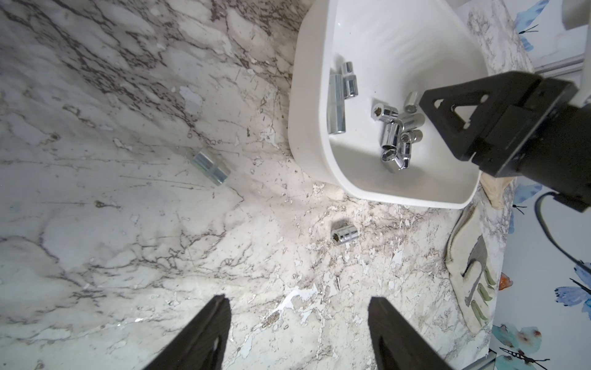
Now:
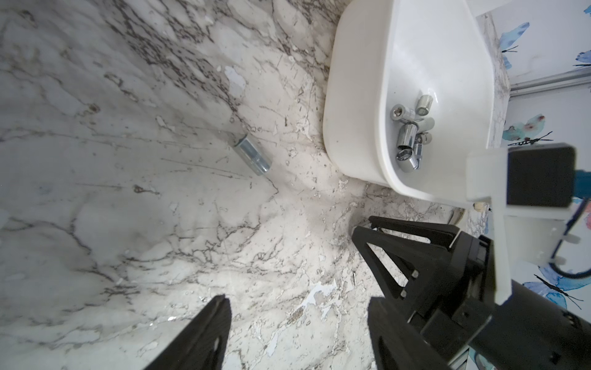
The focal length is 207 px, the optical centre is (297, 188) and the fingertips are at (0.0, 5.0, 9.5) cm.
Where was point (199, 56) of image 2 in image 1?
[153, 81]
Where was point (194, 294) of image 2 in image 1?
[160, 298]
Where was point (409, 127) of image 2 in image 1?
[393, 126]
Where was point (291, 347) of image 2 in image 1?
[268, 350]
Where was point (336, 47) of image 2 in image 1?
[296, 55]
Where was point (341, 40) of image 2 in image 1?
[300, 48]
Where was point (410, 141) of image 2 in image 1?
[394, 140]
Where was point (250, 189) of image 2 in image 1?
[213, 198]
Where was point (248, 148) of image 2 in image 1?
[202, 160]
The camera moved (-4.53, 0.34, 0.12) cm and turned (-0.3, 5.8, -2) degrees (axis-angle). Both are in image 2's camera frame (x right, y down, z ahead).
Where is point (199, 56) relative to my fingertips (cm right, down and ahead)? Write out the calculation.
In image 1: (153, 81)
Lens distortion: small
Corrected for the turn = (153, 81) rotated by (0.3, -5.8, 2) degrees = (123, 65)
Shift in x = 123 - 199 = -76 px
Pixels from centre = 123 - 297 = -174 px
Depth = (focal length * move right - pixels from centre * move ahead) / shift = (207 * (-4.53) - (-174) * 0.12) / (-76) = (-937.71 - (-20.88)) / (-76) = -916.83 / (-76) = 12.1 cm
Right of the camera ~ -5.8 cm
Down from the camera ~ -7.2 cm
Offset = (right, down, depth) - fingertips = (-5.8, -7.2, 12.1) - (0.0, 5.0, 9.5) = (-5.8, -12.2, 2.6) cm
If I closed now, would that point be between the fingertips? no
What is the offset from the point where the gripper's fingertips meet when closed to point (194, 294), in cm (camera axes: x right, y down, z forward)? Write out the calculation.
In image 1: (160, 298)
Lens distortion: small
Corrected for the turn = (160, 298) rotated by (0.3, -5.8, 2) degrees = (124, 300)
Shift in x = 124 - 194 = -70 px
Pixels from centre = 124 - 297 = -173 px
Depth = (focal length * move right - pixels from centre * move ahead) / shift = (207 * (-4.53) - (-173) * 0.12) / (-70) = (-937.71 - (-20.76)) / (-70) = -916.95 / (-70) = 13.1 cm
Right of the camera ~ -6.6 cm
Down from the camera ~ 6.3 cm
Offset = (right, down, depth) - fingertips = (-6.6, 6.3, 13.1) - (0.0, 5.0, 9.5) = (-6.6, 1.3, 3.6) cm
If I closed now, would that point be between the fingertips? no
